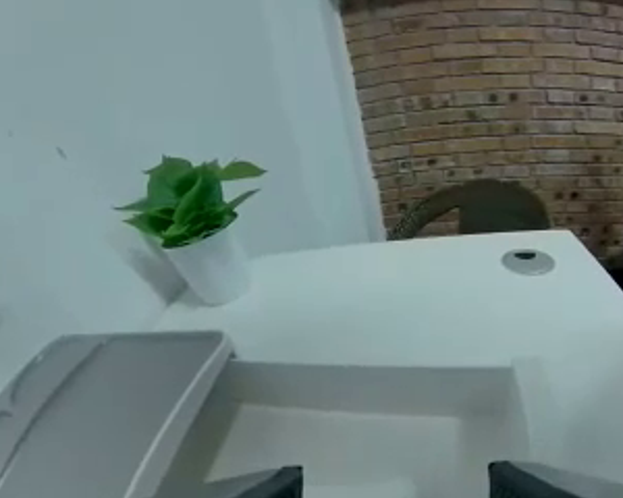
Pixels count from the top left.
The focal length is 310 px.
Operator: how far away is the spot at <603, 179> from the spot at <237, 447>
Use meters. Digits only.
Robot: 1.577
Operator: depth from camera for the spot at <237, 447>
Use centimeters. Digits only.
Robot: 20.2
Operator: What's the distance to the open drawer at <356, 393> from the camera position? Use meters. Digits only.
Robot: 0.190
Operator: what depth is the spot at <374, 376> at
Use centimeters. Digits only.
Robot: 17.7
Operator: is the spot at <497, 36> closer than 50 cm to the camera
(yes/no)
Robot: no
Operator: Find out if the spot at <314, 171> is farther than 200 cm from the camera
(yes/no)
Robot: no
